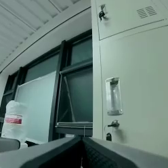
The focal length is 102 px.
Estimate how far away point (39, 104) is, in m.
1.745
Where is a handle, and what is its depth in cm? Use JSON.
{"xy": [114, 97], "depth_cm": 27.8}
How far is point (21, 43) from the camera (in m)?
2.285
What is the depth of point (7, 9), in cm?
139.7
